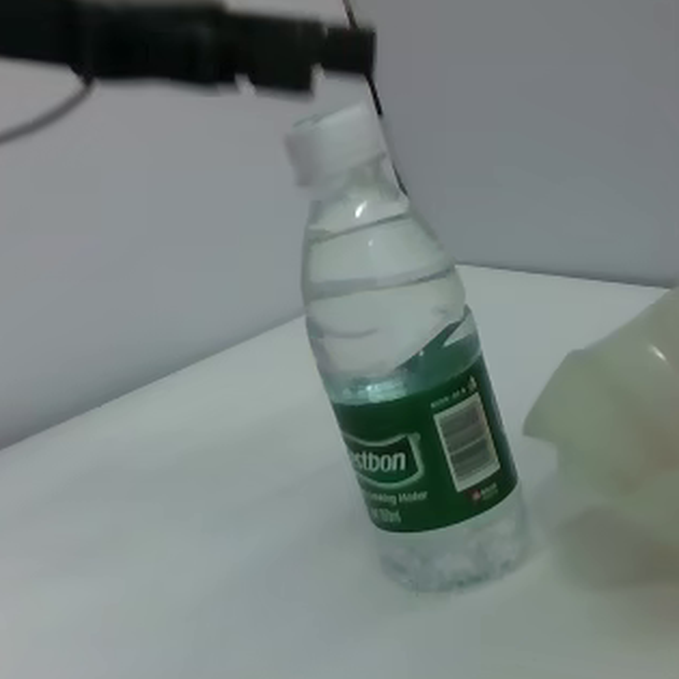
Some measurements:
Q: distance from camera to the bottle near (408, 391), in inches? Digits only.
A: 18.1
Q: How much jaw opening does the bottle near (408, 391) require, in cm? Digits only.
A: 6.0
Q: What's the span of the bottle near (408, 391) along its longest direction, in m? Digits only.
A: 0.177
